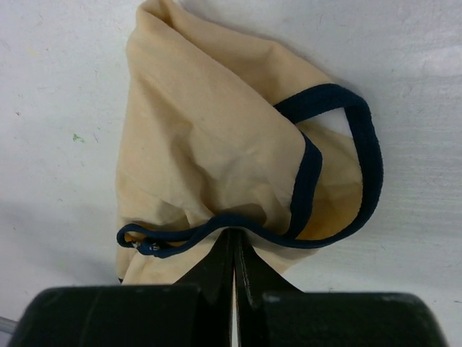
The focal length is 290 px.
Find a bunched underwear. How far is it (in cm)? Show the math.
Pixel: (210, 137)
Edges: (121, 142), (377, 142)
Size in pixels = 377 − 121 = 256 px
Actual size ≈ 10.4 cm
Distance from the camera = focal length × actual size / size in pixels = 290 × 10.4 / 256 = 11.8 cm
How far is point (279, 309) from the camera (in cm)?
3.3
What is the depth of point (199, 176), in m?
0.12
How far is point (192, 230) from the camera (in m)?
0.14
